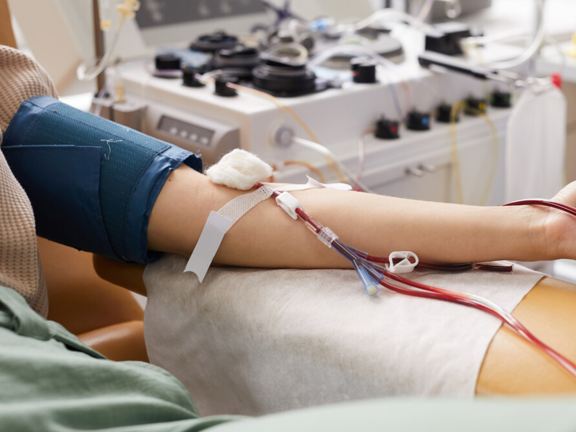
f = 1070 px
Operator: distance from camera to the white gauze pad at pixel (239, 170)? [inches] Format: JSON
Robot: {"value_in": 31.6}
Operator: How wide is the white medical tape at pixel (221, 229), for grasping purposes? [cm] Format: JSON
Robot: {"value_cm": 1.8}
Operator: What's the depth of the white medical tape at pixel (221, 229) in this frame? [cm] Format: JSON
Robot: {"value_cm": 77.8}
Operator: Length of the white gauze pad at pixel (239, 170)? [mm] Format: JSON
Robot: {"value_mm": 50}
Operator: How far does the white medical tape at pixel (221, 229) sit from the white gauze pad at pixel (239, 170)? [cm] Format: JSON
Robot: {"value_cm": 5.0}
